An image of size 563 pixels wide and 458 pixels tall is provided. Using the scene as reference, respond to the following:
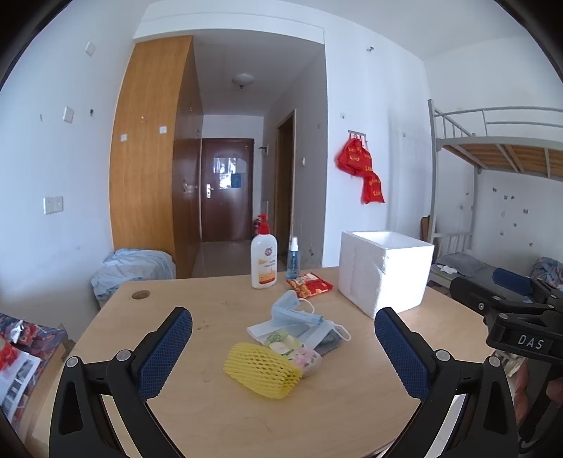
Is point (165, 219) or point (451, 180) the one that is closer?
point (165, 219)

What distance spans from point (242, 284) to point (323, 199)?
141.1 centimetres

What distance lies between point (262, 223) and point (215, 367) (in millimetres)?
365

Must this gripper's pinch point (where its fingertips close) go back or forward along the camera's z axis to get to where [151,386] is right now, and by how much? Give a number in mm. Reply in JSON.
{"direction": "back", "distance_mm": 72}

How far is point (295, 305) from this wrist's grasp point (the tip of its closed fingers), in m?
0.324

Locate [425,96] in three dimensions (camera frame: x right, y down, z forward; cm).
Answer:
(183.8, -191.3, 182.7)

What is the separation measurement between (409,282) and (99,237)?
182.1cm

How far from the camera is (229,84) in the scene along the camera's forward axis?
233.9 cm

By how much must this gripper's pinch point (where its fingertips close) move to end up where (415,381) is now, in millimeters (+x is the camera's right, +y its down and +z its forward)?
(52, 18, -70)

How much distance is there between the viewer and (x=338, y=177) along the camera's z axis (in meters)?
1.757

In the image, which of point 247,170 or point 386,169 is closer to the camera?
point 386,169

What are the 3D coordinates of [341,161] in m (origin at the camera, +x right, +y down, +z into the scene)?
(0.483, -0.686, 1.643)

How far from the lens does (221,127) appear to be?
3.629m

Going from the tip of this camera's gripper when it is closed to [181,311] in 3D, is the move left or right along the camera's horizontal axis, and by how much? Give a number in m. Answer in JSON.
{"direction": "left", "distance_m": 0.049}

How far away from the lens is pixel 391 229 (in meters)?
2.075

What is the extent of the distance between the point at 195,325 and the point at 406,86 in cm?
293.6

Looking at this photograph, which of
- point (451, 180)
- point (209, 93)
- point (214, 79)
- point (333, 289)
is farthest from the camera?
point (209, 93)

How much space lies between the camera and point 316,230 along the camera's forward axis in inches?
78.56

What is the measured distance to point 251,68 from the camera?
6.354ft

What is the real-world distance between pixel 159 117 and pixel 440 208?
3068 mm

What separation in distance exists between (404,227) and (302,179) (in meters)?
1.243

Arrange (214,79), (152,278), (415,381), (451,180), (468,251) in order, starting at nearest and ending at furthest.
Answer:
(415,381)
(152,278)
(468,251)
(451,180)
(214,79)

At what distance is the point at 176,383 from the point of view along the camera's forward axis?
9.45 inches

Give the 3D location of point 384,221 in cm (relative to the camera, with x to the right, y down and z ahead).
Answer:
(103.0, -24.1, 201.9)

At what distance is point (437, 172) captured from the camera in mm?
1289

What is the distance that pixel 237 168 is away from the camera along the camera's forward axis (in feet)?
12.861
